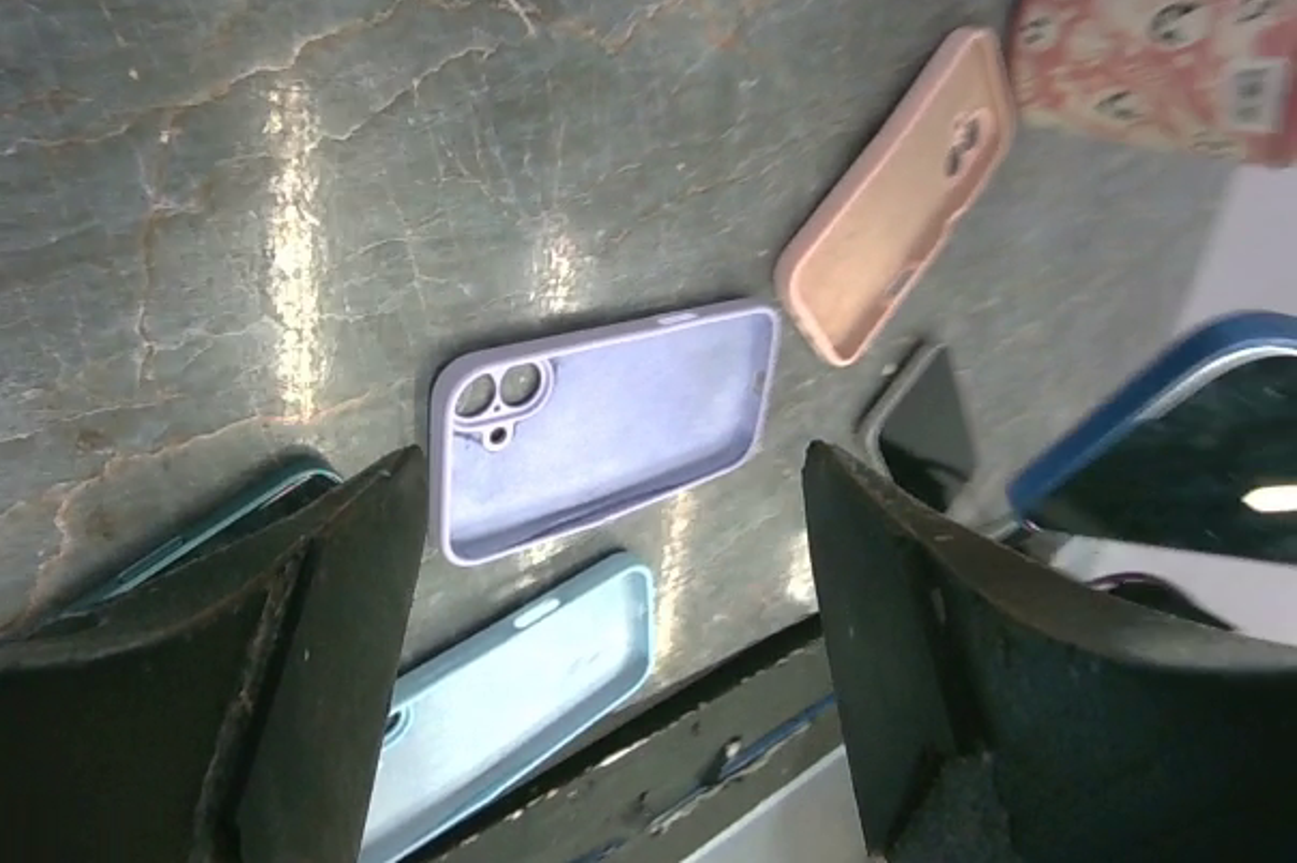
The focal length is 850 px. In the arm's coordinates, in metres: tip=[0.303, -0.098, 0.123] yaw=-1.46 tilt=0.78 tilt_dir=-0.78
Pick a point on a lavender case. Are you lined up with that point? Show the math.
Lavender case: at (570, 432)
Going straight down, the gripper lands at: (359, 284)
Error right in the image ≈ 0.070 m
Error up in the image ≈ -0.073 m
Image right, in the arm's axes = (cos(yaw), sin(yaw)) = (cos(-1.46), sin(-1.46)) = (0.111, -0.994)
Image up, in the arm's axes = (-sin(yaw), cos(yaw)) = (0.994, 0.111)
Move = error right * image right + error up * image up = 0.070 * (0.111, -0.994) + (-0.073) * (0.994, 0.111) = (-0.065, -0.078) m
New position = tip + move = (0.303, -0.098) + (-0.065, -0.078) = (0.238, -0.176) m
Distance to move = sqrt((-0.065)^2 + (-0.078)^2) = 0.102 m
Lined up (within 0.02 m)? 0.102 >= 0.02, so no
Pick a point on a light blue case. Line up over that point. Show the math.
Light blue case: at (488, 711)
Going straight down, the gripper lands at: (359, 284)
Error right in the image ≈ 0.028 m
Error up in the image ≈ -0.184 m
Image right, in the arm's axes = (cos(yaw), sin(yaw)) = (cos(-1.46), sin(-1.46)) = (0.111, -0.994)
Image up, in the arm's axes = (-sin(yaw), cos(yaw)) = (0.994, 0.111)
Move = error right * image right + error up * image up = 0.028 * (0.111, -0.994) + (-0.184) * (0.994, 0.111) = (-0.180, -0.048) m
New position = tip + move = (0.303, -0.098) + (-0.180, -0.048) = (0.123, -0.146) m
Distance to move = sqrt((-0.180)^2 + (-0.048)^2) = 0.186 m
Lined up before the move (within 0.02 m)? 0.186 >= 0.02, so no
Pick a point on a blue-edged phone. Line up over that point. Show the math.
Blue-edged phone: at (1184, 464)
Going straight down, the gripper lands at: (359, 284)
Error right in the image ≈ 0.103 m
Error up in the image ≈ -0.013 m
Image right, in the arm's axes = (cos(yaw), sin(yaw)) = (cos(-1.46), sin(-1.46)) = (0.111, -0.994)
Image up, in the arm's axes = (-sin(yaw), cos(yaw)) = (0.994, 0.111)
Move = error right * image right + error up * image up = 0.103 * (0.111, -0.994) + (-0.013) * (0.994, 0.111) = (-0.001, -0.104) m
New position = tip + move = (0.303, -0.098) + (-0.001, -0.104) = (0.302, -0.202) m
Distance to move = sqrt((-0.001)^2 + (-0.104)^2) = 0.104 m
Lined up before the move (within 0.02 m)? 0.104 >= 0.02, so no
